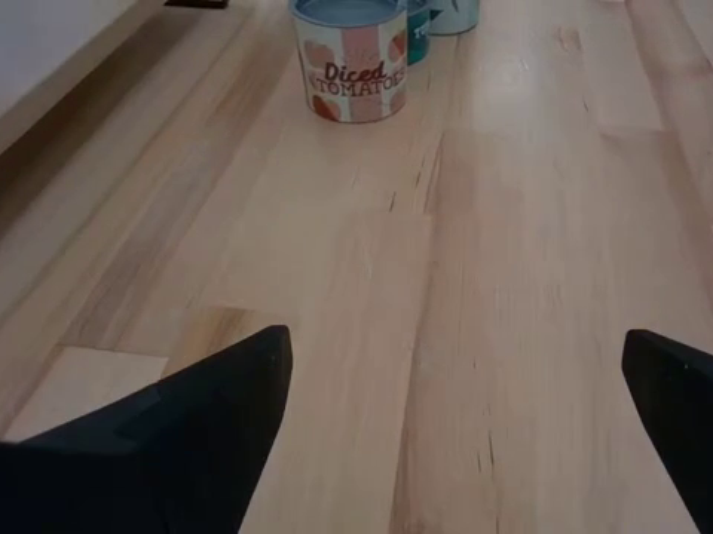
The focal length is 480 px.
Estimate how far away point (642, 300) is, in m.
0.211
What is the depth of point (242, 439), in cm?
8.2
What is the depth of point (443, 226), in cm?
23.6
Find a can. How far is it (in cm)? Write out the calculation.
Location: (351, 30)
Edge pixels: (300, 61), (406, 61)
Apparent size = 406 − 300 = 106 px
Real size ≈ 5.9 cm
Depth = focal length × real size / apparent size = 480 × 5.9 / 106 = 26.7 cm
